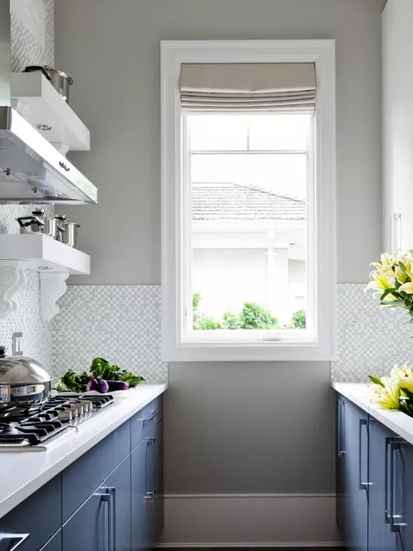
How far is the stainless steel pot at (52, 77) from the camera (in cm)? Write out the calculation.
Edges: (25, 67), (69, 99)
Real size ≈ 23.4 cm
Size in pixels = √((69 - 25)² + (99 - 67)²) = 54 px
Focal length ≈ 660 px
Distance from the camera = focal length × real size / size in pixels = 660 × 23.4 / 54 = 286.0 cm
